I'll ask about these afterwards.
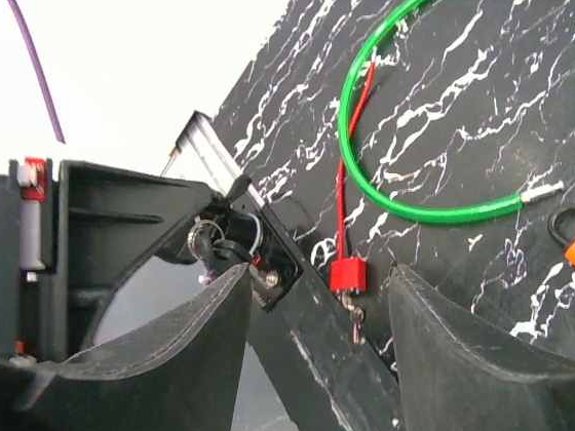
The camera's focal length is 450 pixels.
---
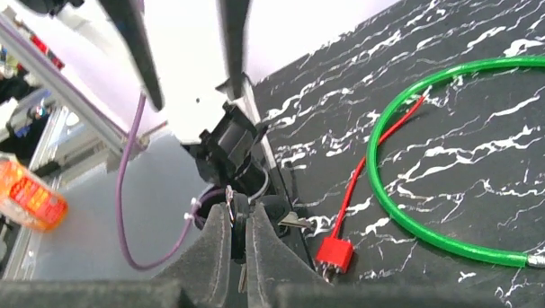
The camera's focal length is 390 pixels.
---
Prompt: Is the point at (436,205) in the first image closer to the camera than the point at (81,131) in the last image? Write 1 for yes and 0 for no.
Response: 1

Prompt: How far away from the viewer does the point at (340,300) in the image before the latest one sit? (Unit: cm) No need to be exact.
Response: ~45 centimeters.

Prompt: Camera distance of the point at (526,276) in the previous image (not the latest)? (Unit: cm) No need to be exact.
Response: ~33 centimeters.

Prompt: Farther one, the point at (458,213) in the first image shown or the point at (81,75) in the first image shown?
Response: The point at (81,75) in the first image shown.

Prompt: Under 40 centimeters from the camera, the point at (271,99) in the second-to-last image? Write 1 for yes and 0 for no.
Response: 0

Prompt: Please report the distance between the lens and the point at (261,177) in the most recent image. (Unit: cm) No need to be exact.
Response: ~53 centimeters.

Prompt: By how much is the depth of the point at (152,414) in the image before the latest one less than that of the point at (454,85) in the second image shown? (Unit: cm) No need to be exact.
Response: 47 centimeters.

